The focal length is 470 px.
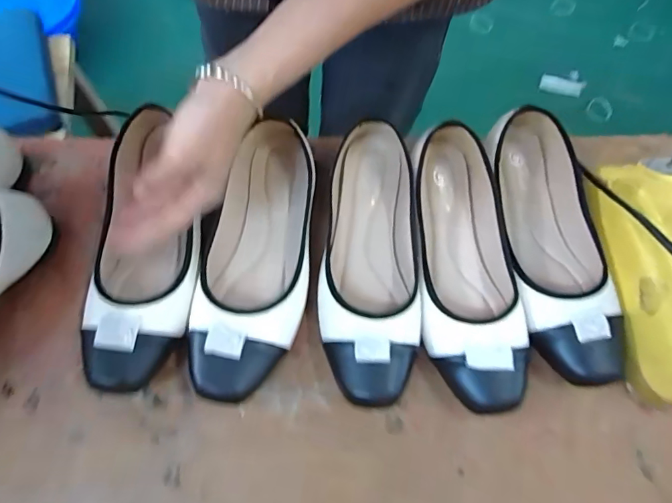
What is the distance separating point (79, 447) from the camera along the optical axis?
36.4 centimetres

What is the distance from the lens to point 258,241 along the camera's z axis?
414 millimetres

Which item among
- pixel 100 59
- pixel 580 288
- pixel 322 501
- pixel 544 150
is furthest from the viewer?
pixel 100 59

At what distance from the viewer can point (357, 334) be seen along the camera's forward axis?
1.177 feet

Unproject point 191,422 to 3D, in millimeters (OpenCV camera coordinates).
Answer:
(-115, 136, 372)

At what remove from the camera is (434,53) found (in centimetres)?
59.7

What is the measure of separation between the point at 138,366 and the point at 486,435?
27.8cm

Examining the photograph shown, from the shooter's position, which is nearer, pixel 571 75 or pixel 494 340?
pixel 494 340

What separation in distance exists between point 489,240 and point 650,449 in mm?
205

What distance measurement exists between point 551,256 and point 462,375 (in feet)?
0.462

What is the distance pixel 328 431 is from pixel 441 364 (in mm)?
105

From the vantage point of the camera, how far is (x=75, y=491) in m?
0.354

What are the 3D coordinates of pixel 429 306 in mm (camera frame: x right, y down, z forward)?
(75, 44, 375)

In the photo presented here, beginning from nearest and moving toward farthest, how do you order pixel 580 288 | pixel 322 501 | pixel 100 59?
pixel 322 501, pixel 580 288, pixel 100 59

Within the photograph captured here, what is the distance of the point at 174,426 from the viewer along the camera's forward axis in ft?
1.217

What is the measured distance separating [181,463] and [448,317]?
0.776ft

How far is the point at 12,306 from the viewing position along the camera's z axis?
15.73 inches

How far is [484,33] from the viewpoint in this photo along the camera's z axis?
5.331 feet

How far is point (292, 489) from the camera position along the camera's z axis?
359 mm

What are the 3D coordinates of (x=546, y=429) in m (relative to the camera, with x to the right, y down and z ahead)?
(0.168, 0.142, 0.373)

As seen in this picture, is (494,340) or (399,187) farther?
(399,187)

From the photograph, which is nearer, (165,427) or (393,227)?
(165,427)

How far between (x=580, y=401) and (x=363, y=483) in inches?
7.44
